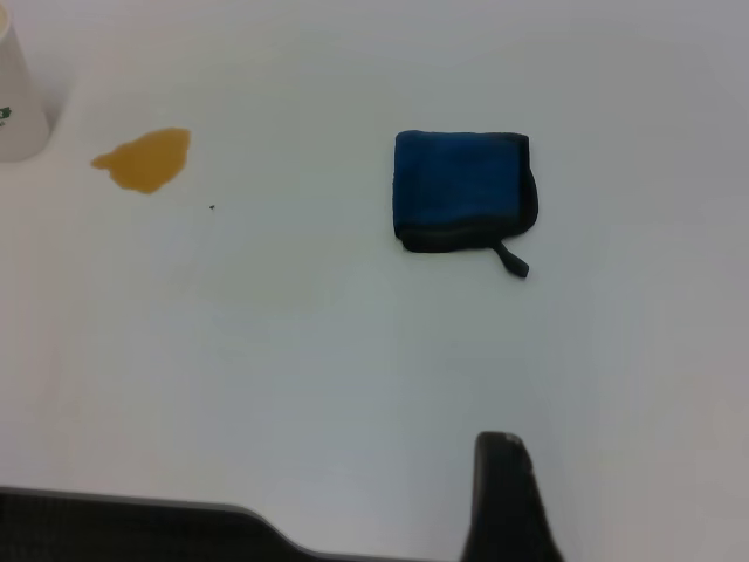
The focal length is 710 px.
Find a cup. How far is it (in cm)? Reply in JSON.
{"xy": [25, 125], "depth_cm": 60.3}
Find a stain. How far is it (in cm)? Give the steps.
Location: (142, 164)
Opposite edges: (114, 180), (189, 144)
Size in pixels = √((189 − 114)² + (180 − 144)²) = 83 px
Physical size ≈ 7.1 cm
Distance = focal length × physical size / size in pixels = 710 × 7.1 / 83 = 60.7 cm
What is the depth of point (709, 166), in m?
0.605
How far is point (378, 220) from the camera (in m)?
0.584
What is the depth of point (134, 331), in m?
0.535
